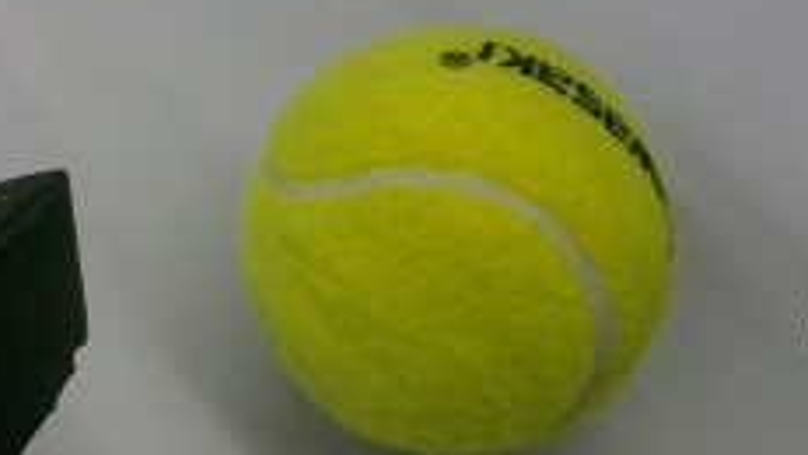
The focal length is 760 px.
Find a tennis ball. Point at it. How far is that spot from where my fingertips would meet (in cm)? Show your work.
Where the fingertips would meet: pixel (443, 194), depth ≈ 11.2 cm
Tennis ball: pixel (459, 236), depth ≈ 9.0 cm
Ahead = object depth − fingertip depth = 9.0 − 11.2 = -2.2 cm
Right of the fingertips ≈ 0.0 cm
Down from the fingertips ≈ 0.4 cm
Total distance = √(ahead² + right² + down²) = √((-2.2)² + 0.0² + 0.4²) = 2.2 cm
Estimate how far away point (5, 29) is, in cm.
17.5
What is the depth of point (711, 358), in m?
0.145
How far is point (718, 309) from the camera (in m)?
0.149
